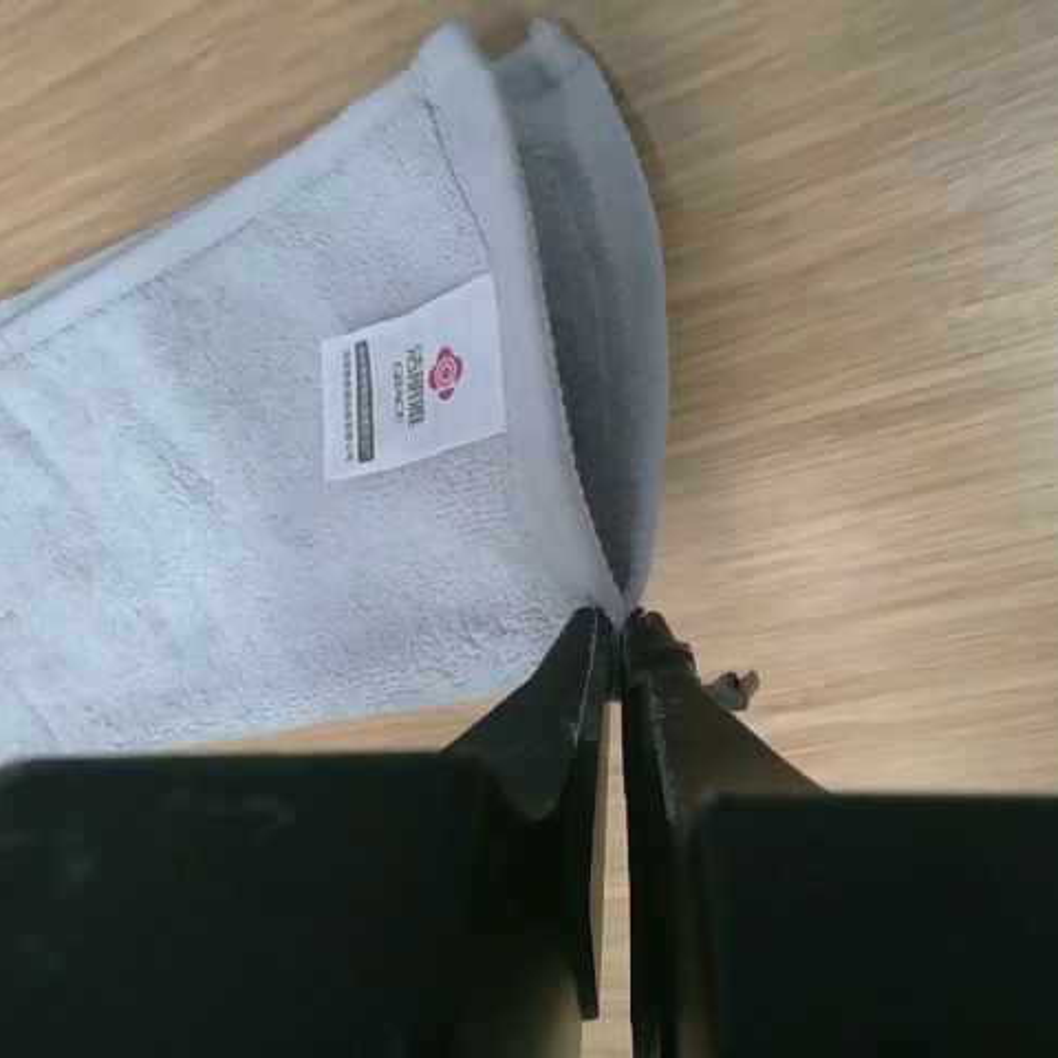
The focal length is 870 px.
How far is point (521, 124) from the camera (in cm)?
17.3
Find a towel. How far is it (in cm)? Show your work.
Position in the image: (153, 574)
Opposite edges: (238, 184), (326, 717)
Apparent size = sqrt((326 - 238)^2 + (717 - 184)^2) = 540 px
Physical size: about 14.0 cm
Distance from the camera = focal length * physical size / apparent size = 870 * 14.0 / 540 = 22.6 cm
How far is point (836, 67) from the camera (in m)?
0.16
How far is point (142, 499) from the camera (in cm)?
22.8
